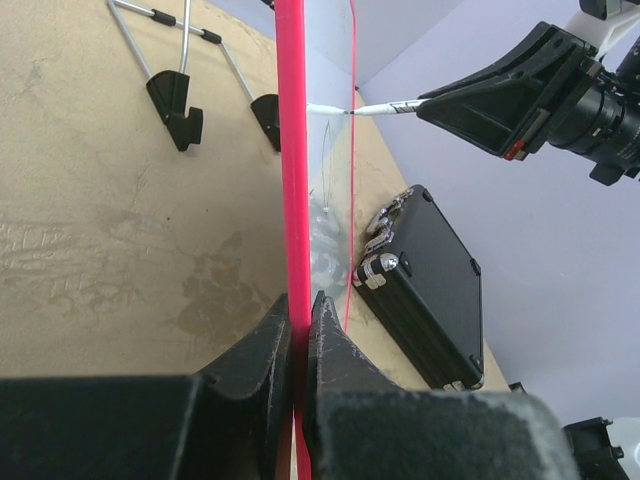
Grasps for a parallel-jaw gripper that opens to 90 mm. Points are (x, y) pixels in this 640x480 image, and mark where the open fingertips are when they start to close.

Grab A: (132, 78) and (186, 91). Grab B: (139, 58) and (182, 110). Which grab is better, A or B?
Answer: A

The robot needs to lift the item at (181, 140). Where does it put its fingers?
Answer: [[144, 114], [210, 126]]

